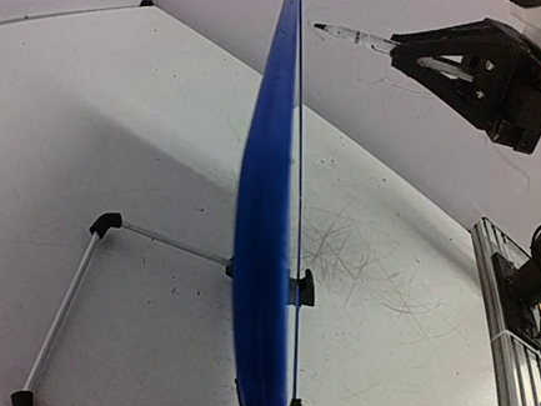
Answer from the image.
<question>What's the depth to the spot at x=173, y=63 in centimetres? Roughly is fine. Just the number.</question>
<answer>56</answer>
<question>What's the depth to the spot at x=422, y=184 in centimetres? Roughly is fine. Just the number.</question>
<answer>73</answer>
<question>What's the depth to the spot at x=472, y=221 in centimetres? Roughly is fine. Just the number.</question>
<answer>73</answer>
